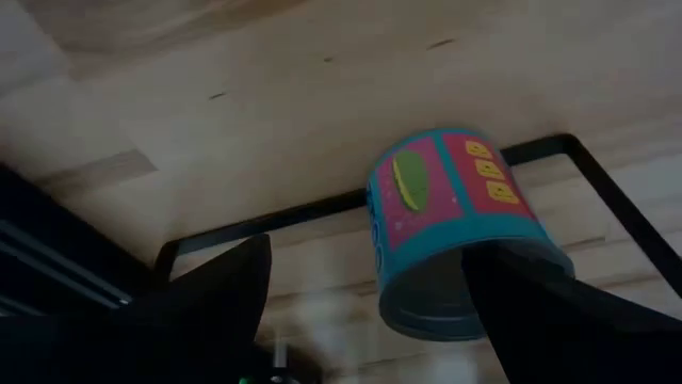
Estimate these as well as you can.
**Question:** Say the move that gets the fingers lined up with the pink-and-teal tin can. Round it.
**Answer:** right by 2 centimeters; up by 1 centimeter

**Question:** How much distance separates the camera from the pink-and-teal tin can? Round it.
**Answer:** 10 centimeters

